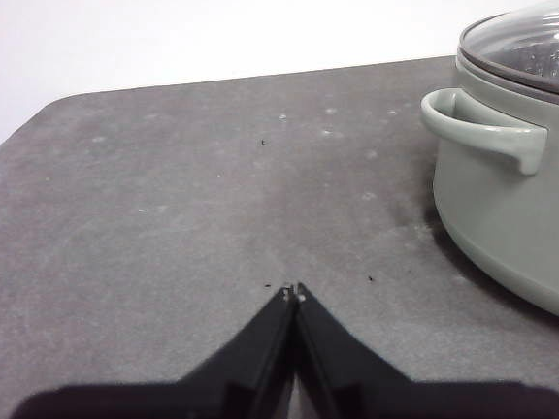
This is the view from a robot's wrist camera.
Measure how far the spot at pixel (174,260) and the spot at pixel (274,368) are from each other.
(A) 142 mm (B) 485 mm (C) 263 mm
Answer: (C) 263 mm
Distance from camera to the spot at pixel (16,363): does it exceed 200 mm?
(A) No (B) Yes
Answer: (B) Yes
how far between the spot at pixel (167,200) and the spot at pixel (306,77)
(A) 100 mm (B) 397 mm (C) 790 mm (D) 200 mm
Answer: (B) 397 mm
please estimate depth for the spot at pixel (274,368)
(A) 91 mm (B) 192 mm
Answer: (A) 91 mm
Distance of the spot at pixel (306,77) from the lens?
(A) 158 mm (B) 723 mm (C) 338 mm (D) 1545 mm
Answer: (B) 723 mm
